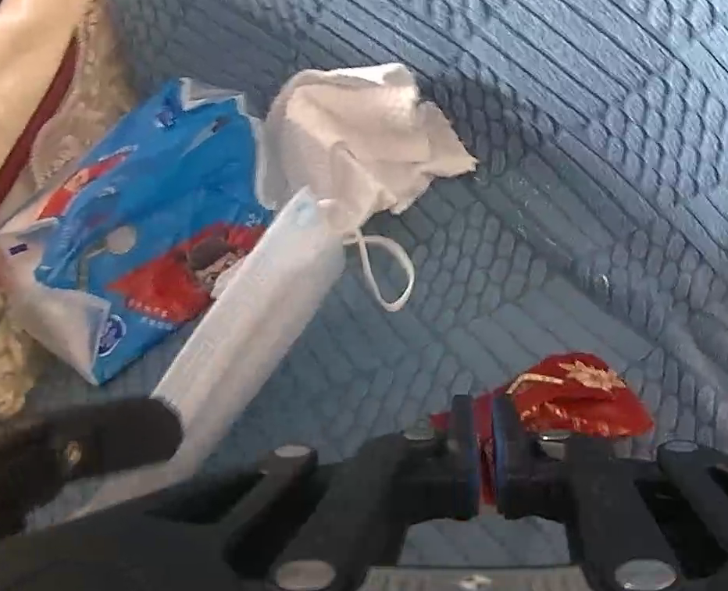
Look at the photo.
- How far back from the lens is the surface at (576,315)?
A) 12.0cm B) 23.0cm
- B) 23.0cm
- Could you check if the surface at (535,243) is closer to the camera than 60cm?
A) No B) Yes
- B) Yes
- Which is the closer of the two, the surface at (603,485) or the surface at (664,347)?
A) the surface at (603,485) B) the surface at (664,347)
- A) the surface at (603,485)
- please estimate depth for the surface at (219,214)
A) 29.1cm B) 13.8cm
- A) 29.1cm
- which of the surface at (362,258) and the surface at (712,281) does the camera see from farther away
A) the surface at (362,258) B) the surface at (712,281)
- A) the surface at (362,258)
